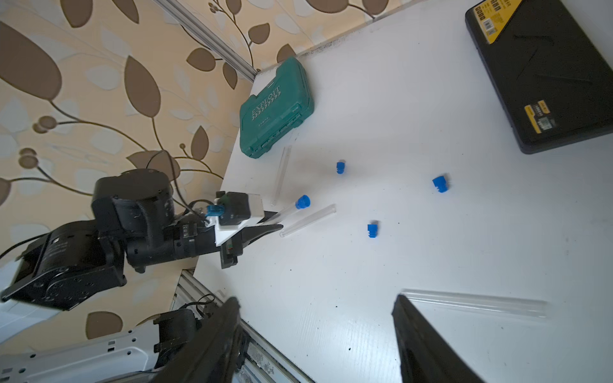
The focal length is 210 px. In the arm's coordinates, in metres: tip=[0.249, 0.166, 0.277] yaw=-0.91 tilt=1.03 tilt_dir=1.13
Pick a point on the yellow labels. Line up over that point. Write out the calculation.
Yellow labels: pixel (539, 118)
Going straight down, the gripper lands at: (432, 296)
Offset right in the picture ≈ 0.158 m
Offset up in the picture ≈ 0.186 m
Picture right, in the arm's axes = (cos(yaw), sin(yaw)) = (cos(-0.91), sin(-0.91)) = (0.614, -0.790)
Picture up, in the arm's axes = (-sin(yaw), cos(yaw)) = (0.790, 0.614)
Move = offset right × picture right + offset up × picture up = 0.158 × (0.614, -0.790) + 0.186 × (0.790, 0.614) = (0.244, -0.011) m
Goal = tip + move = (0.249, 0.166) + (0.244, -0.011) = (0.493, 0.155) m
Distance to move = √(0.244² + (-0.011)²) = 0.244 m
Lined up before the move (within 0.02 m)? 0.244 ≥ 0.02, so no
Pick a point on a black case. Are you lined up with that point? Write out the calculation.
Black case: pixel (548, 66)
Going straight down, the gripper lands at: (432, 296)
Offset right in the picture ≈ 0.185 m
Offset up in the picture ≈ 0.248 m
Picture right, in the arm's axes = (cos(yaw), sin(yaw)) = (cos(-0.91), sin(-0.91)) = (0.614, -0.790)
Picture up, in the arm's axes = (-sin(yaw), cos(yaw)) = (0.790, 0.614)
Move = offset right × picture right + offset up × picture up = 0.185 × (0.614, -0.790) + 0.248 × (0.790, 0.614) = (0.310, 0.006) m
Goal = tip + move = (0.249, 0.166) + (0.310, 0.006) = (0.559, 0.172) m
Distance to move = √(0.310² + 0.006²) = 0.310 m
Lined up (within 0.02 m)? 0.310 ≥ 0.02, so no
